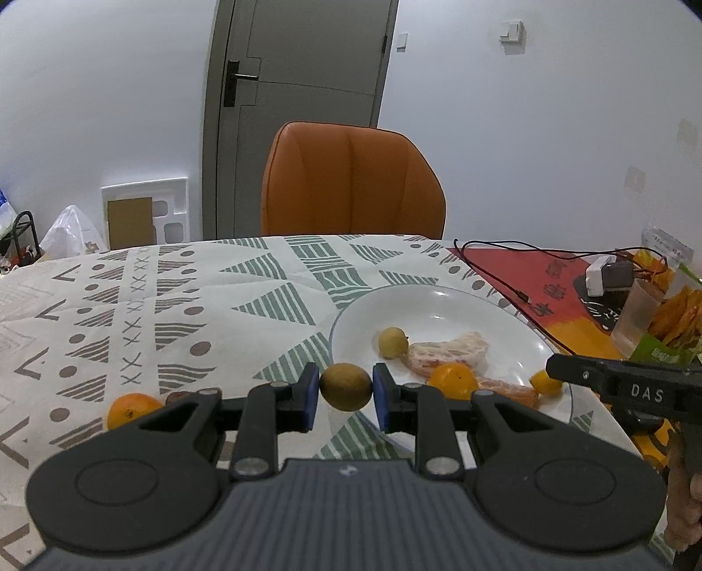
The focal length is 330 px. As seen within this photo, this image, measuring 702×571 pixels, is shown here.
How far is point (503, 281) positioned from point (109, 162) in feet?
5.459

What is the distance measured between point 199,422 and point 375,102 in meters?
1.810

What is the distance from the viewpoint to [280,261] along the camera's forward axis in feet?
1.308

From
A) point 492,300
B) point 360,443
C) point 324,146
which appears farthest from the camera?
point 324,146

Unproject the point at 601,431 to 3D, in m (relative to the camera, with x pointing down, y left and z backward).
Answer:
(0.131, -0.240, -0.217)

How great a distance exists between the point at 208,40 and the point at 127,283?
141.7 centimetres

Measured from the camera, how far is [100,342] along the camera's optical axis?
0.750 feet

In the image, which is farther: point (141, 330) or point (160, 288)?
point (160, 288)

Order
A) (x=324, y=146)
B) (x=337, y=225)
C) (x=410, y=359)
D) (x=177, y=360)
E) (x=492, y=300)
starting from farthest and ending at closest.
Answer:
(x=337, y=225)
(x=324, y=146)
(x=492, y=300)
(x=410, y=359)
(x=177, y=360)

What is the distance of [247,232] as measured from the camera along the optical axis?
1.657 m

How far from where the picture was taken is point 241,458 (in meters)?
0.061

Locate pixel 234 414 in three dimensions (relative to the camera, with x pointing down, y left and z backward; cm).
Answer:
(3.7, 3.5, -9.1)

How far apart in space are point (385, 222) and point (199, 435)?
2.560ft

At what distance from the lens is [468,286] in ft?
1.313

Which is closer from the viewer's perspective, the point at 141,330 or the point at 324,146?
the point at 141,330

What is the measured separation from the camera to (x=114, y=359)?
0.219 meters

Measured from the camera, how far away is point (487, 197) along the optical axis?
1.024 meters

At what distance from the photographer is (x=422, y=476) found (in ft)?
0.190

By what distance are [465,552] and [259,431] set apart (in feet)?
0.179

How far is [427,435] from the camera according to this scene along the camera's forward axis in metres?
0.073

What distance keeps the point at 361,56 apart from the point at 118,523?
1.829m

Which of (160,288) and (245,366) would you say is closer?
(245,366)

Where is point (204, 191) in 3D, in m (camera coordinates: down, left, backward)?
(-0.503, 0.711, -1.454)
